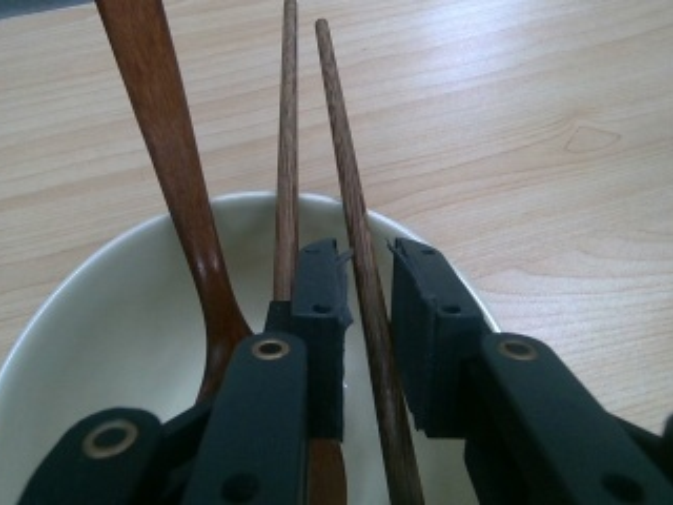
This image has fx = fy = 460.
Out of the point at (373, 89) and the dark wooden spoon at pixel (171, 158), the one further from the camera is the point at (373, 89).
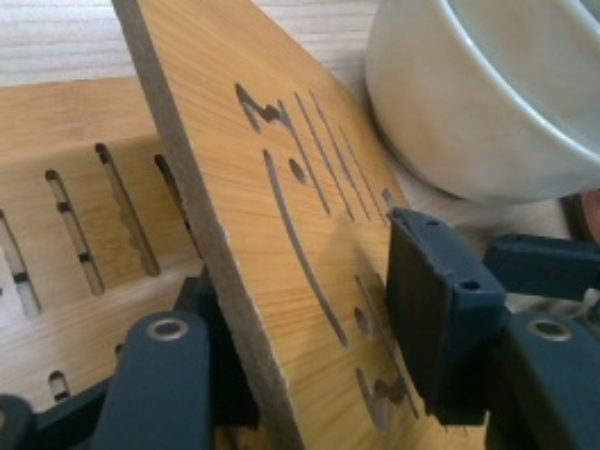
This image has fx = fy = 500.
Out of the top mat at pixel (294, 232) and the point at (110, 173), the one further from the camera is the point at (110, 173).
